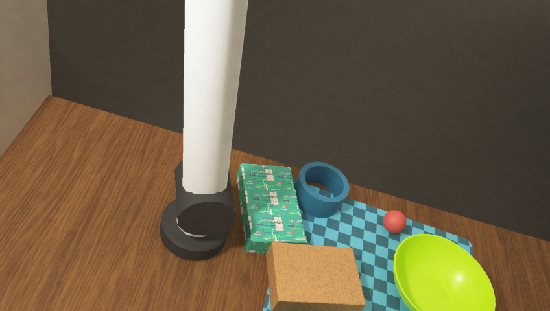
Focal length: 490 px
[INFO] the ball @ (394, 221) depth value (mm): 898
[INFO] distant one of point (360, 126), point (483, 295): point (360, 126)
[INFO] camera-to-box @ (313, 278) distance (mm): 763
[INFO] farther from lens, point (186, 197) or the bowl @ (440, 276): bowl @ (440, 276)
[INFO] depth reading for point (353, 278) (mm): 782
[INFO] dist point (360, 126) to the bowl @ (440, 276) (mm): 1370
